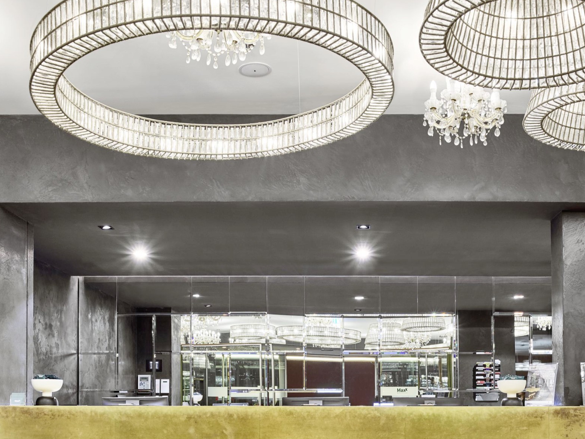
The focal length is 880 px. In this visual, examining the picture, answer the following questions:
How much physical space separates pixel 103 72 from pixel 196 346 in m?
7.57

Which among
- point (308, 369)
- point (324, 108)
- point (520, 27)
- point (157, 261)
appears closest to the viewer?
point (520, 27)

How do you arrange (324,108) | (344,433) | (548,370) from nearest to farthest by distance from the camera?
1. (324,108)
2. (344,433)
3. (548,370)

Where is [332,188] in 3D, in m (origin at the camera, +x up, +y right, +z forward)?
(0.23, 0.29, 6.45)

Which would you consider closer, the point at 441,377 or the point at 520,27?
the point at 520,27

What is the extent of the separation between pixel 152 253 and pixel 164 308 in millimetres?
3307

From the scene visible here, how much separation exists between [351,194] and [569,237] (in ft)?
5.66

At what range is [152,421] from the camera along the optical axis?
19.1ft

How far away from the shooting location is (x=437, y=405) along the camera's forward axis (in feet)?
23.0

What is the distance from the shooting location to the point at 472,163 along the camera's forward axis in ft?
21.1

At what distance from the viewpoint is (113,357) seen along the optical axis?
42.6 feet

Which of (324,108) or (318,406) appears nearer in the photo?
(324,108)

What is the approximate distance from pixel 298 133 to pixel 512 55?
5.46 ft

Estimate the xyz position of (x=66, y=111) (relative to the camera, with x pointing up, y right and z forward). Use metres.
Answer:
(0.50, -1.04, 4.09)

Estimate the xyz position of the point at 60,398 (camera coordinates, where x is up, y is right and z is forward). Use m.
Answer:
(-2.42, -3.13, 12.05)

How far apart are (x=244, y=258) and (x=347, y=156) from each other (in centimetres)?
386

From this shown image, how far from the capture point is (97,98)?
20.4 ft

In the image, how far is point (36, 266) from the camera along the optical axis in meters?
11.0

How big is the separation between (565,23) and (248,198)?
3569 millimetres

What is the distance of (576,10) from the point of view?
3.18 meters

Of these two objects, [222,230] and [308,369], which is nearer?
[222,230]

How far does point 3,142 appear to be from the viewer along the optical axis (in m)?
6.61

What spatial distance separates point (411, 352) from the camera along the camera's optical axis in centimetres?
1263
